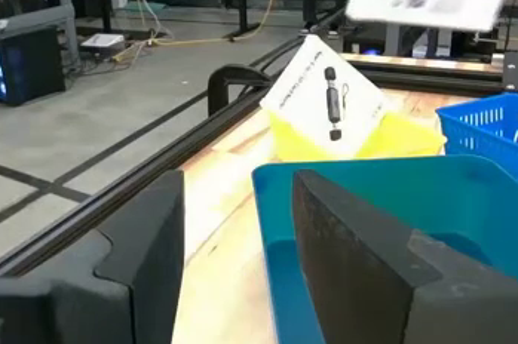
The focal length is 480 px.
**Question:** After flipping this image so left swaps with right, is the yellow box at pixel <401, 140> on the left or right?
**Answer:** left

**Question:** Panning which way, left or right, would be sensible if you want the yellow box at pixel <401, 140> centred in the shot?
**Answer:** right

